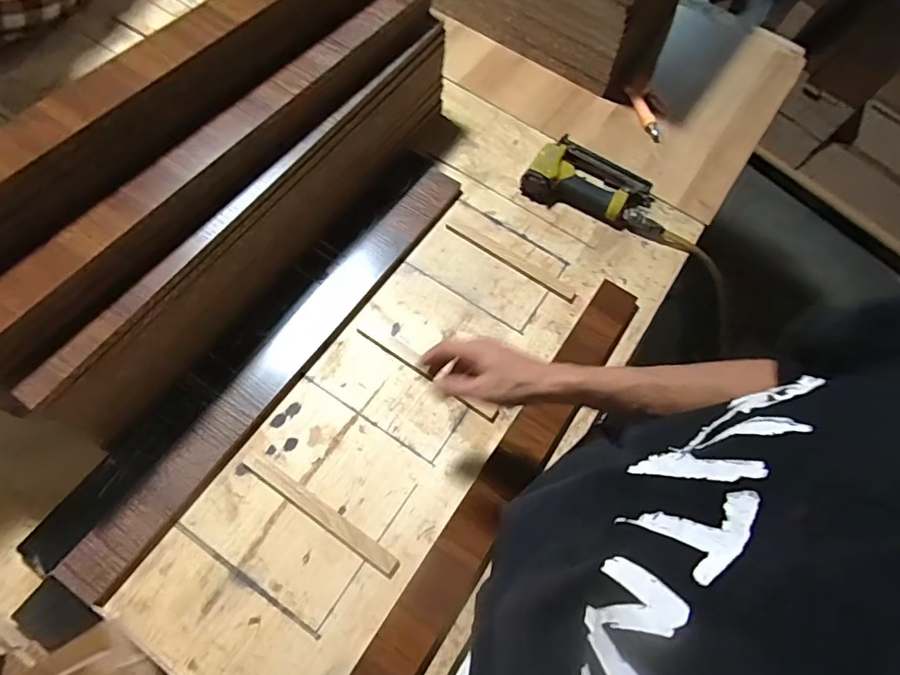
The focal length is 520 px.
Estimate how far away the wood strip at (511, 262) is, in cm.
83.3
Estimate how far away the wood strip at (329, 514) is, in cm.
65.0
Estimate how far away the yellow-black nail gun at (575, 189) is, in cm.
89.2
